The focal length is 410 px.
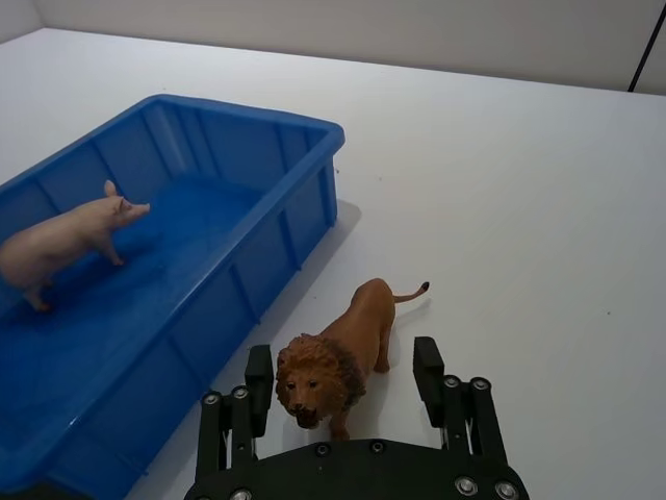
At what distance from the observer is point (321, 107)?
441mm

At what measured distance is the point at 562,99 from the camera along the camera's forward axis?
39.8 cm

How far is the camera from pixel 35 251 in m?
0.246

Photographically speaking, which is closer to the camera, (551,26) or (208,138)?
(208,138)

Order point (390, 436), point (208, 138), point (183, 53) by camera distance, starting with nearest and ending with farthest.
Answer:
1. point (390, 436)
2. point (208, 138)
3. point (183, 53)

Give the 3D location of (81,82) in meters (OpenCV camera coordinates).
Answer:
(-0.347, -0.233, 0.564)

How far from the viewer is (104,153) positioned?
0.299 m

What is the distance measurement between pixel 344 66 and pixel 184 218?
0.992 ft

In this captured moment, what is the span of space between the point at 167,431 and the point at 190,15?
61.1 centimetres

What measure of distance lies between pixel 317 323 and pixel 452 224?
12.3 cm

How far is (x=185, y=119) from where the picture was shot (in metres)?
0.323

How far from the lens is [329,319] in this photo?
24.9 cm

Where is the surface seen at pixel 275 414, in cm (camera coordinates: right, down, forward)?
(-2.9, 8.4, 20.9)

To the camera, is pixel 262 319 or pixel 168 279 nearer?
pixel 262 319

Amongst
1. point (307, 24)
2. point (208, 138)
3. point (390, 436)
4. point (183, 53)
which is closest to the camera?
point (390, 436)

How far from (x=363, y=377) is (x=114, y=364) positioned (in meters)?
0.098

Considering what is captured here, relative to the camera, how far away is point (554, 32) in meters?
0.400

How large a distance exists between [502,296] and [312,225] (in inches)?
5.04

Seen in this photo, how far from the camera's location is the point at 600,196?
299mm

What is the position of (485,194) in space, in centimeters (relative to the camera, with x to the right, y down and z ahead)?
(11.8, -4.3, 31.4)

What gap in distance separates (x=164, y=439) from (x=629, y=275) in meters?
0.279

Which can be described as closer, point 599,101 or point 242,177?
point 242,177

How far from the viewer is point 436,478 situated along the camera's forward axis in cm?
10.1
